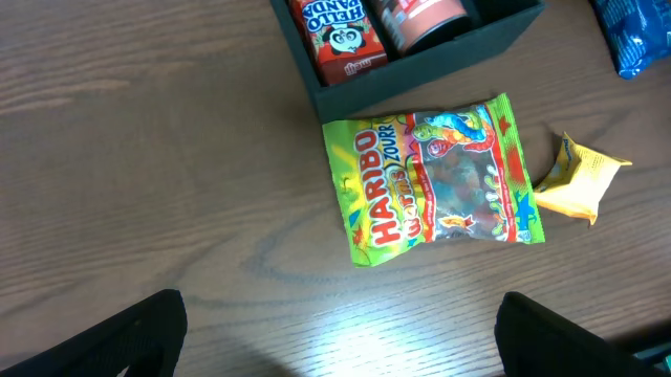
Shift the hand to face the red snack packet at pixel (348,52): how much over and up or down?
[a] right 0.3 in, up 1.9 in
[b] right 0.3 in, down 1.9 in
a
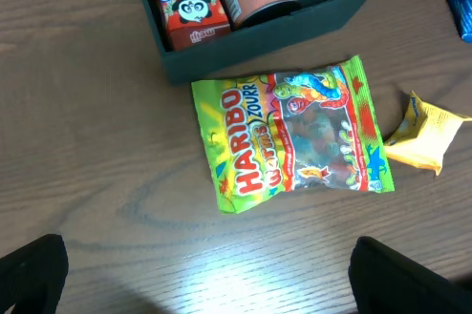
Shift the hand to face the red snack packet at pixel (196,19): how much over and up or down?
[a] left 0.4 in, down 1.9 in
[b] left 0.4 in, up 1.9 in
b
